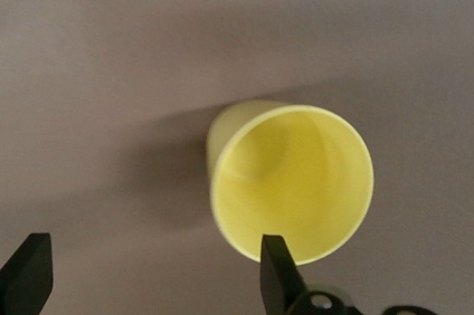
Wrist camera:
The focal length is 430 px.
**Question:** To grab the yellow cup, do I steer left or right? Tell me briefly.
**Answer:** Easy: right.

**Question:** If the end effector travels 18 cm straight along where it's pointed, does it stop short of the yellow cup? Return a boolean.
**Answer:** False

